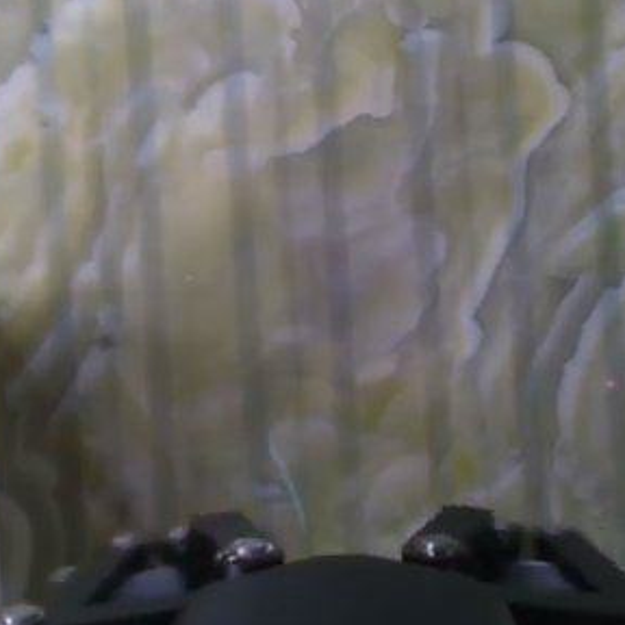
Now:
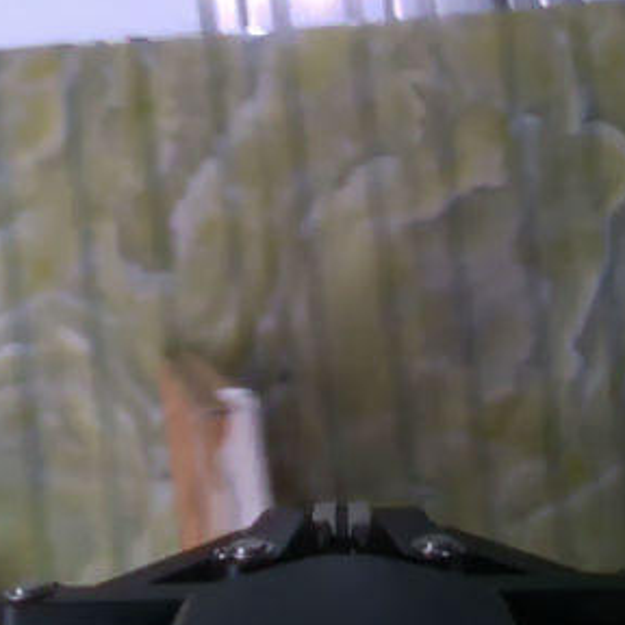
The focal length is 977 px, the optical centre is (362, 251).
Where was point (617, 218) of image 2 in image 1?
[532, 161]
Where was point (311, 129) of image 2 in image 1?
[155, 33]
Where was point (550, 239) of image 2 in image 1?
[448, 184]
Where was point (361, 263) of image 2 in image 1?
[211, 204]
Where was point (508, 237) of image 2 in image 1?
[396, 179]
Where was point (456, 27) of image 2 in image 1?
out of view
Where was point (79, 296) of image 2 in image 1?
out of view
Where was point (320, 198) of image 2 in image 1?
[162, 120]
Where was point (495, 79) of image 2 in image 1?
out of view
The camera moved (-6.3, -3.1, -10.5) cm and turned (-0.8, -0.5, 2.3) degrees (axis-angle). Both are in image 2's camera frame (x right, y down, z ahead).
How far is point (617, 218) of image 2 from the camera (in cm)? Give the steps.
Match in image 1: (532, 161)
Lens distortion: small
Corrected for the turn = (532, 161) rotated by (0.8, 0.5, -2.3) degrees = (537, 140)
Parallax in x = 537 - 617 = -80 px
Pixels from centre = 537 - 362 = 175 px
Depth = (focal length × move right - pixels from centre × move ahead) / parallax = (977 × (-6.3) - 175 × (-10.5)) / (-80) = (-6155.1 - (-1837.5)) / (-80) = -4317.6 / (-80) = 54.0 cm
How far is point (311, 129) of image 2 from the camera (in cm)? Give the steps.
Match in image 1: (155, 33)
Lens distortion: small
Corrected for the turn = (155, 33) rotated by (0.8, 0.5, -2.3) degrees = (154, 27)
Parallax in x = 154 - 311 = -157 px
Pixels from centre = 154 - 362 = -208 px
Depth = (focal length × move right - pixels from centre × move ahead) / parallax = (977 × (-6.3) - (-208) × (-10.5)) / (-157) = (-6155.1 - 2184) / (-157) = -8339.1 / (-157) = 53.1 cm
